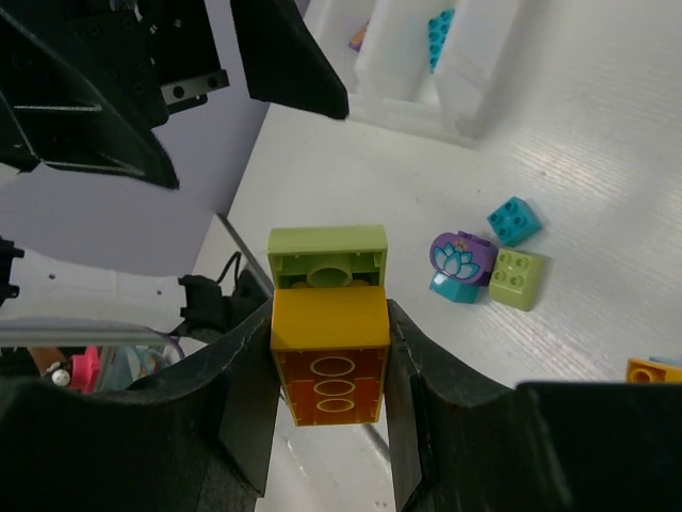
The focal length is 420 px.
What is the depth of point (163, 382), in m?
0.073
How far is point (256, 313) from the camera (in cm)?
12.5
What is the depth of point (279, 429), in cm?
61.5
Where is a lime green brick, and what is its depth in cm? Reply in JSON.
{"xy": [515, 282], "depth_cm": 35.0}
